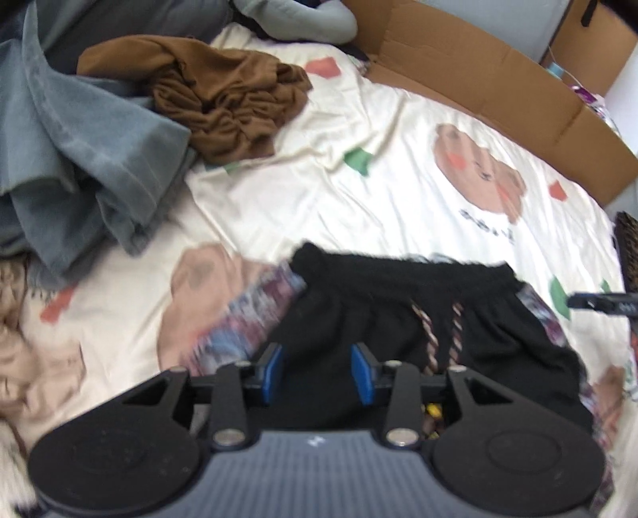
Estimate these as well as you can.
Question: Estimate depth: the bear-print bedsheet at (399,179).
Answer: 388 mm.

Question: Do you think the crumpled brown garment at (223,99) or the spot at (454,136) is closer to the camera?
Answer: The crumpled brown garment at (223,99).

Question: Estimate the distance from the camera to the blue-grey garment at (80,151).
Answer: 181 mm.

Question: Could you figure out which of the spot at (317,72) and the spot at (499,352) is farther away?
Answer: The spot at (317,72).

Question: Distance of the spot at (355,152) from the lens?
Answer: 390 mm.

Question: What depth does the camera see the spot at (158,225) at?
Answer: 300 mm.

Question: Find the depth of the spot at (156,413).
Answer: 62 mm.

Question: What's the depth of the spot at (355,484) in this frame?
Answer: 44 mm.

